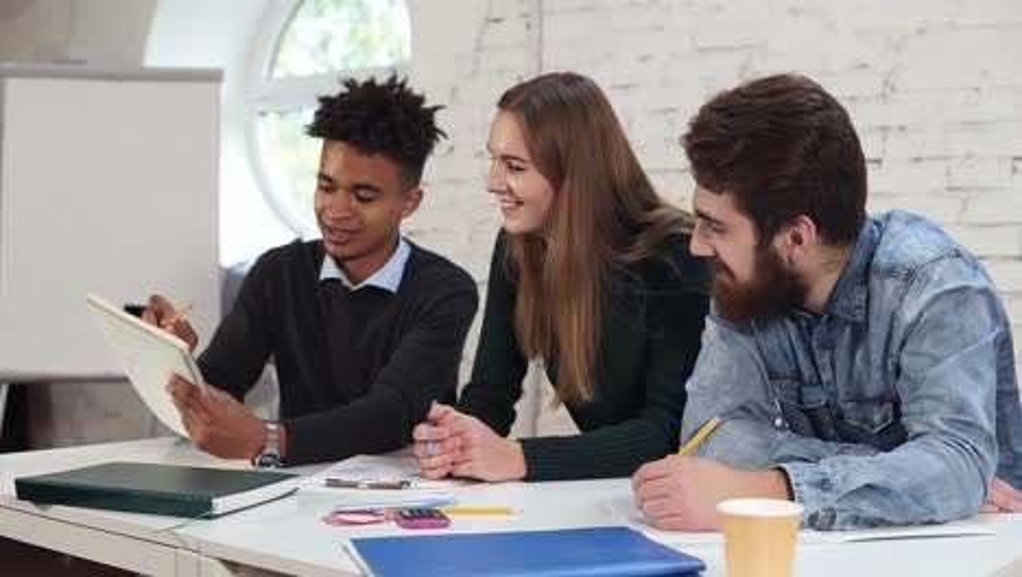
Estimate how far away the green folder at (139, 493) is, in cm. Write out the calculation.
Edge pixels: (14, 481), (283, 497)
True span ≈ 31.1 cm
Span in the image = √((283 − 14)² + (497 − 481)²) = 269 px
Focal length ≈ 2090 px
Depth = focal length × true span / span in the image = 2090 × 31.1 / 269 = 241.6 cm
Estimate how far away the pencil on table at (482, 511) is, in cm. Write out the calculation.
Edge pixels: (440, 510), (516, 510)
True span ≈ 8.4 cm
Span in the image = 516 − 440 = 76 px
Depth = focal length × true span / span in the image = 2090 × 8.4 / 76 = 231.0 cm
